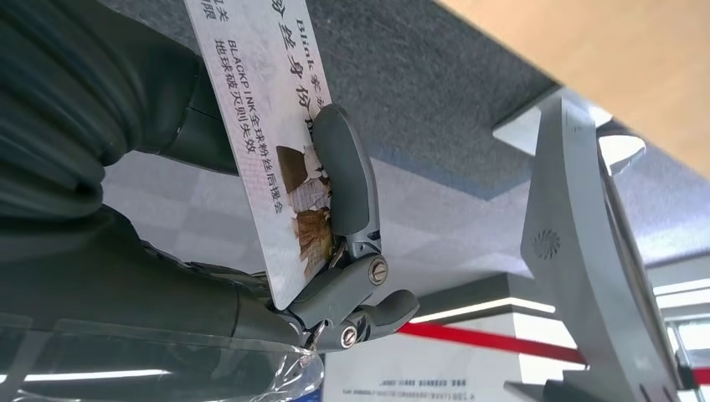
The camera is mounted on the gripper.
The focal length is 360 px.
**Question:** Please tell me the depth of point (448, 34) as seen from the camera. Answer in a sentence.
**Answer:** The distance from the camera to point (448, 34) is 108.2 cm.

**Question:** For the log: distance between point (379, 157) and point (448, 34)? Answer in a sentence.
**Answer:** A straight line from point (379, 157) to point (448, 34) would be 67.8 cm long.

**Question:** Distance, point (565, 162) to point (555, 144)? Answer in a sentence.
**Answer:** Point (565, 162) and point (555, 144) sit about 7.6 cm from each other.

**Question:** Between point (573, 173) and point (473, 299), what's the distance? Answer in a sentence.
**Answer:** Going straight from point (573, 173) to point (473, 299) covers 241.3 cm.

